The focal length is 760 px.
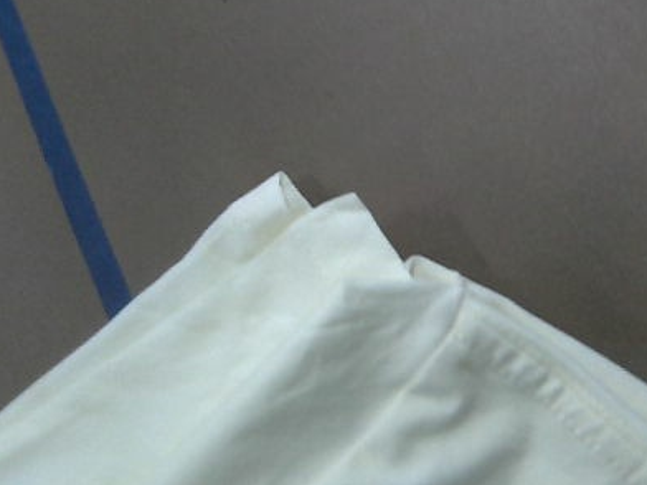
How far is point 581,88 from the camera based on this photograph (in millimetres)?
214

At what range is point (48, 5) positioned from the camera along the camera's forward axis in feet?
0.896

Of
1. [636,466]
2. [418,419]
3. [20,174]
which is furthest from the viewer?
[20,174]

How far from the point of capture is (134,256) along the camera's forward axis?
0.253 metres

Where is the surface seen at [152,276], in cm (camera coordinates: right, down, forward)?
(-5.4, 1.1, 25.0)

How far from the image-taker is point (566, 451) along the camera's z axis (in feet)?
0.661

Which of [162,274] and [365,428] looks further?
[162,274]

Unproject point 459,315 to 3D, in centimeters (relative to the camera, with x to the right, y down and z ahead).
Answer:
(3.9, 2.1, 21.5)

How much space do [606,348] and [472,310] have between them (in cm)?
3.8

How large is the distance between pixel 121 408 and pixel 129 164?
7.8 cm

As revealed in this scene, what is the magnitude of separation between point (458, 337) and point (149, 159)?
116mm

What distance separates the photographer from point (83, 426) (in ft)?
0.806

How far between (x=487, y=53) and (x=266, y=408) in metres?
0.124

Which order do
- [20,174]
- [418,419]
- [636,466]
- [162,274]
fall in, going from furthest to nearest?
[20,174], [162,274], [418,419], [636,466]

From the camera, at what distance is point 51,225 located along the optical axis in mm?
263

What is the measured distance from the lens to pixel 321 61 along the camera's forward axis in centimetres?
24.0

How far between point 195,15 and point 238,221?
74 mm

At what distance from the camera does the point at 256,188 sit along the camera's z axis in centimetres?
23.7

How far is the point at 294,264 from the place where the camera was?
228mm

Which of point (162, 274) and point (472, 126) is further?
point (162, 274)

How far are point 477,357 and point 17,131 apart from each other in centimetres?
17.4

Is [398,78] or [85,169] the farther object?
[85,169]

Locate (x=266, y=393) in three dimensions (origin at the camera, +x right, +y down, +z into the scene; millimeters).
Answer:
(-16, 44, 227)
